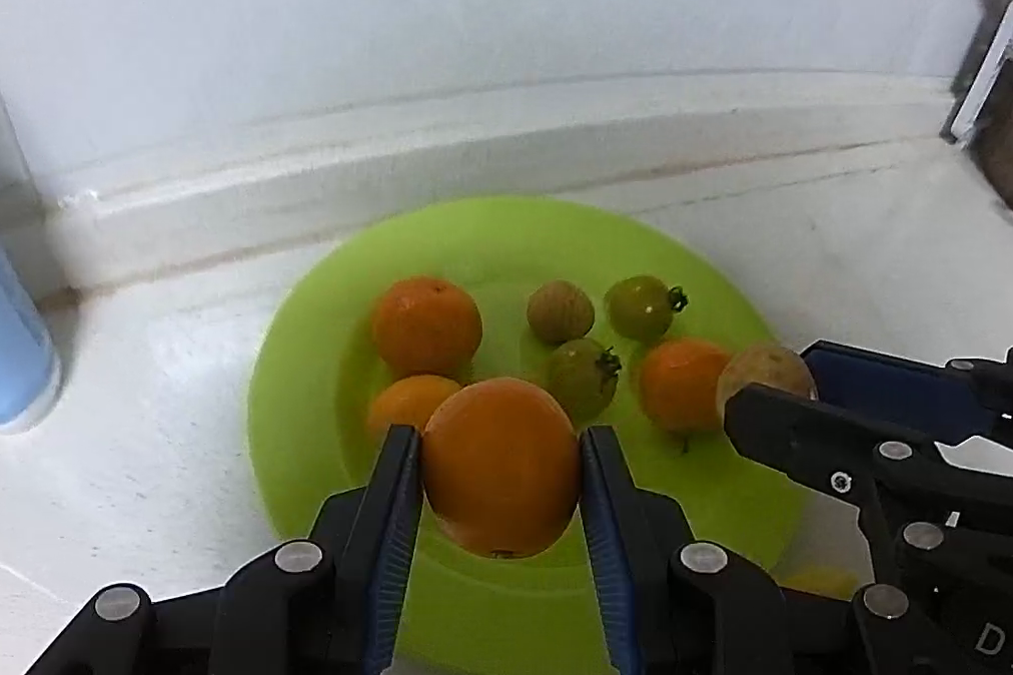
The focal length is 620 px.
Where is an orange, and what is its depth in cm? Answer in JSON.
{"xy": [497, 445], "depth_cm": 10.7}
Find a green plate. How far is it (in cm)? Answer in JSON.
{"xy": [526, 621], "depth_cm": 17.6}
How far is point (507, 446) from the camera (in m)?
0.107
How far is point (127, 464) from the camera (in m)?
0.208
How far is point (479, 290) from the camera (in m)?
0.282
